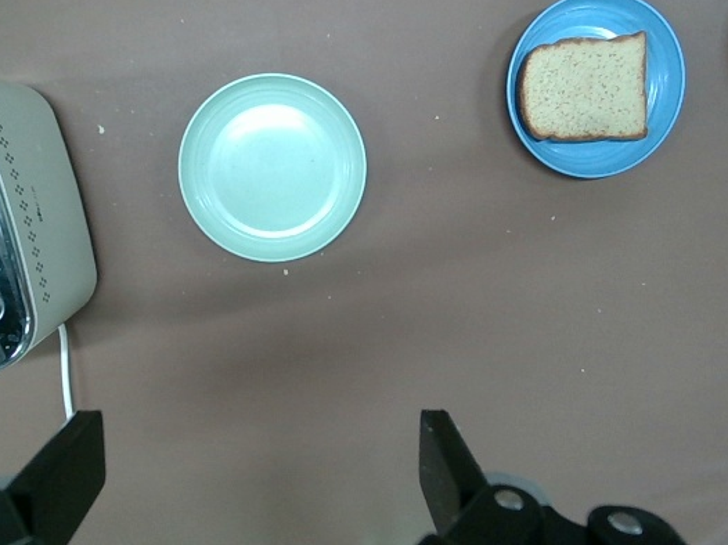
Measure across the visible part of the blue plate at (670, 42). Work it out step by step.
True size ≈ 19.4 cm
Edges: (505, 85), (685, 85)
Size in pixels = 685 - 505 = 180 px
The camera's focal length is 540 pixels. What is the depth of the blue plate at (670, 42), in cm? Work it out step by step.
Depth = focal length · true size / size in pixels = 540 · 19.4 / 180 = 58.2 cm
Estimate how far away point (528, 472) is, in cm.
65.5
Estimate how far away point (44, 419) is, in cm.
61.3
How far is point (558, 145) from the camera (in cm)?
59.1
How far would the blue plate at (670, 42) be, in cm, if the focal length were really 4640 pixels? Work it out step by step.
Depth = focal length · true size / size in pixels = 4640 · 19.4 / 180 = 500.1 cm
